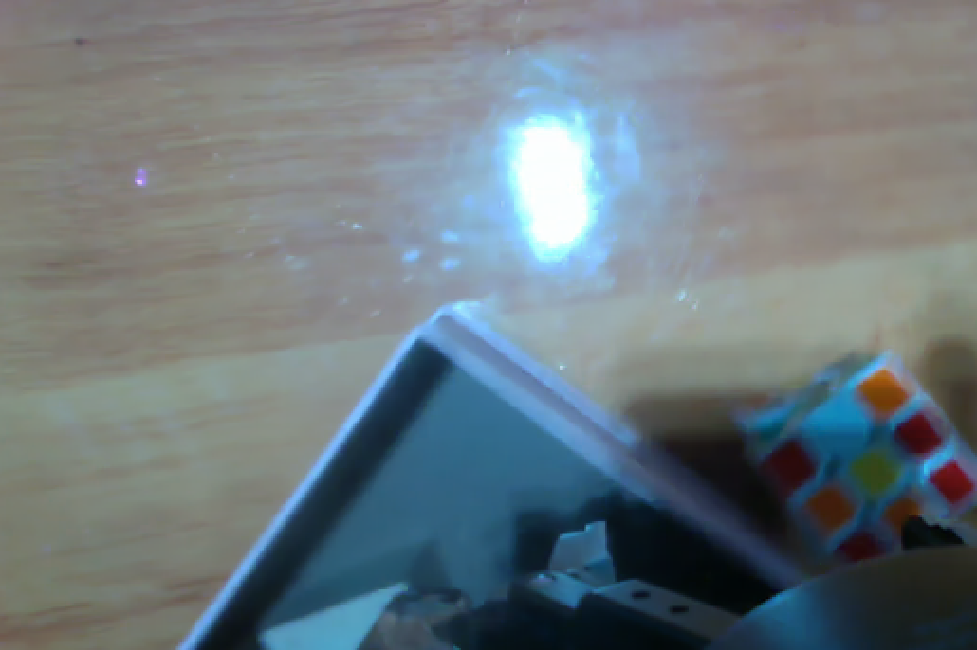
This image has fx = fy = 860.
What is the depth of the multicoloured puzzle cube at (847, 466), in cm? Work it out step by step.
Actual size ≈ 5.7 cm
Edge pixels: (786, 501), (942, 413)
Size in pixels = sqrt((942 - 786)^2 + (501 - 413)^2) = 179 px
Distance = focal length * actual size / size in pixels = 860 * 5.7 / 179 = 27.4 cm
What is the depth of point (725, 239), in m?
0.326
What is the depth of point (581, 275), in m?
0.326
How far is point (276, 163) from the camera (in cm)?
32.1
